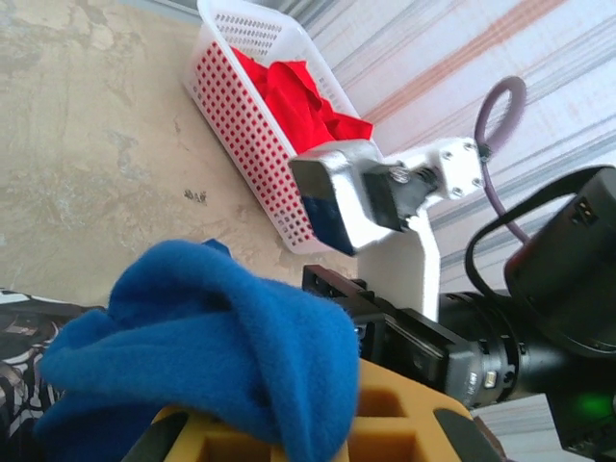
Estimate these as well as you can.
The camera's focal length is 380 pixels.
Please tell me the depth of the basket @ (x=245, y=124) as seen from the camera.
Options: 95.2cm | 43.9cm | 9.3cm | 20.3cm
43.9cm
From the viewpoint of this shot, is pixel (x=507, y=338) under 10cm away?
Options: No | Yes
No
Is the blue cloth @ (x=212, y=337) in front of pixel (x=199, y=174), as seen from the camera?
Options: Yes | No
Yes
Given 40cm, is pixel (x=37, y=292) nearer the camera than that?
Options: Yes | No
Yes
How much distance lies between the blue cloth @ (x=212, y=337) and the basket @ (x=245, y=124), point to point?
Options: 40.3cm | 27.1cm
40.3cm
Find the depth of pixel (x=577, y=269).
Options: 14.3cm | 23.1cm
14.3cm
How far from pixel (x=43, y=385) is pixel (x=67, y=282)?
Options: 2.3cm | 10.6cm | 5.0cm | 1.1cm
10.6cm
